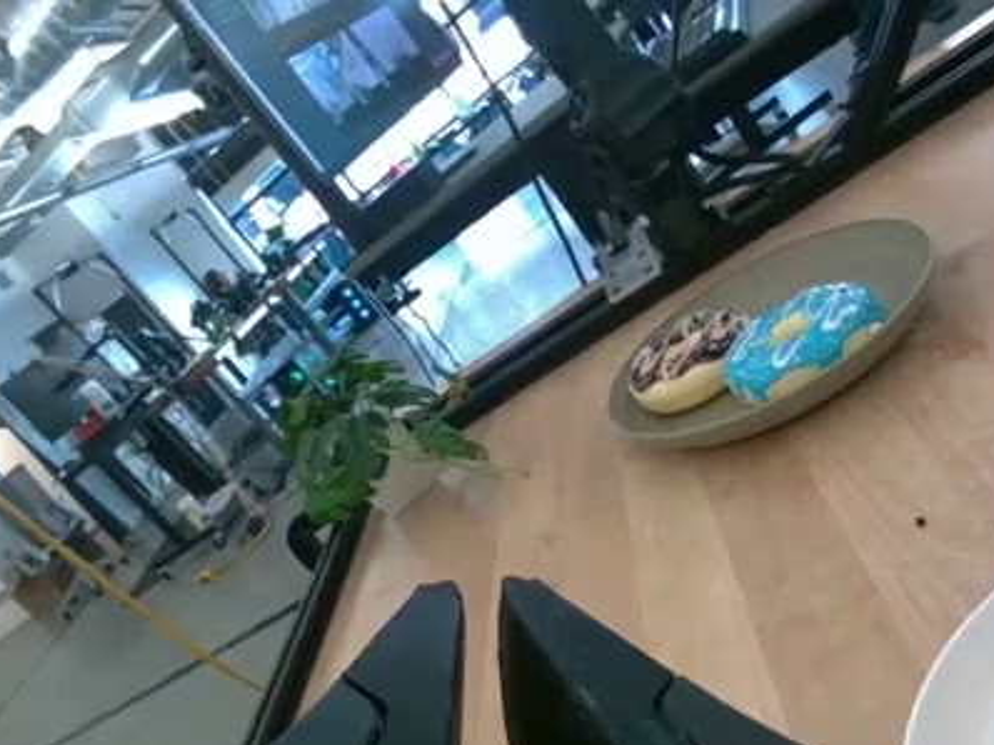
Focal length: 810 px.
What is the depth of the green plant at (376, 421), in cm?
65.8
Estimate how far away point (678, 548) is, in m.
0.39
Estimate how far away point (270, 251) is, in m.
4.04
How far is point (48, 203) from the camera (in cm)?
410.0
